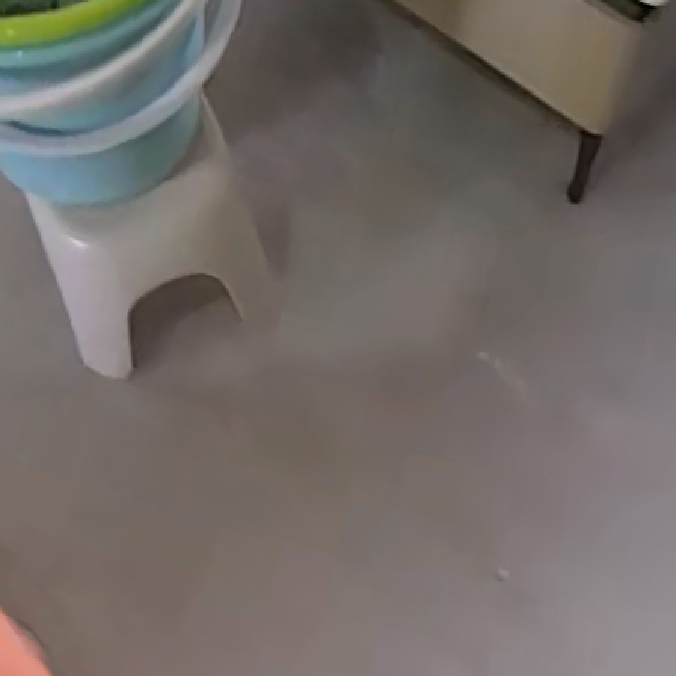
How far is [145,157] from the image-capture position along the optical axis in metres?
1.038

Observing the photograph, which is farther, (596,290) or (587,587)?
(596,290)

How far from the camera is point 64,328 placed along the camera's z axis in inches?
48.71

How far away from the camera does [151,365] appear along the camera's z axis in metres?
1.301

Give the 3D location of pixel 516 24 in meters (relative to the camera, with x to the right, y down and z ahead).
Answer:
(0.202, -0.356, 1.171)

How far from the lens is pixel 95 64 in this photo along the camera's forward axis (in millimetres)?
830

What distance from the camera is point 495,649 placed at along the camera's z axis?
1198 millimetres

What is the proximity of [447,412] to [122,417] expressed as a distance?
0.398 m

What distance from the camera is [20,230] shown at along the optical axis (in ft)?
3.732

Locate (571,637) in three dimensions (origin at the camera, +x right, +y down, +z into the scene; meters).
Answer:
(0.256, 0.330, 1.190)

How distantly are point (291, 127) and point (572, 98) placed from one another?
472mm

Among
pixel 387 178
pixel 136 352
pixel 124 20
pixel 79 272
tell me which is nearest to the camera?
pixel 124 20

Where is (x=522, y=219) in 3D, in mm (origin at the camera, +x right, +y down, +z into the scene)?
(259, -169, 1474)

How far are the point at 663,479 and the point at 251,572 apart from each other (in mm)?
492

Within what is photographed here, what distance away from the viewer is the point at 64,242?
1.108 metres

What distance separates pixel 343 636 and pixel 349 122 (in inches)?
27.35

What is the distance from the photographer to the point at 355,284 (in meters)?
1.588

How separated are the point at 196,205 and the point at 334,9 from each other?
19.74 inches

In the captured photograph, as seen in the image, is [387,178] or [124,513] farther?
[387,178]

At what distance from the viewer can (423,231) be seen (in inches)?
60.15

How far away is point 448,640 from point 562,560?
0.157 meters

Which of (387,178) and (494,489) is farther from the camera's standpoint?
(387,178)

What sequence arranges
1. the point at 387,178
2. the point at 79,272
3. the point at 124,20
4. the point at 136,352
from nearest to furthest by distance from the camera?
the point at 124,20
the point at 79,272
the point at 136,352
the point at 387,178
